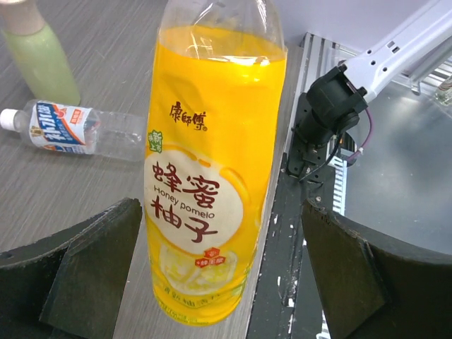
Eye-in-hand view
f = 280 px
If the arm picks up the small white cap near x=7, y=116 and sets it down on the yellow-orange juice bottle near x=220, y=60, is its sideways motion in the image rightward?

yes

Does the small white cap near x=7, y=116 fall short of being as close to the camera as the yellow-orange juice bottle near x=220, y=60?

yes

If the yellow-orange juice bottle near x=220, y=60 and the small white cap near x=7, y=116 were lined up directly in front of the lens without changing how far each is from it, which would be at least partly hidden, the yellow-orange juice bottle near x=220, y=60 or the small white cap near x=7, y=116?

the small white cap

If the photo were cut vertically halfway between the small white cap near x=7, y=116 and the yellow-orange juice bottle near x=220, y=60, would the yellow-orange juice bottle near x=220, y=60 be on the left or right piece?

right

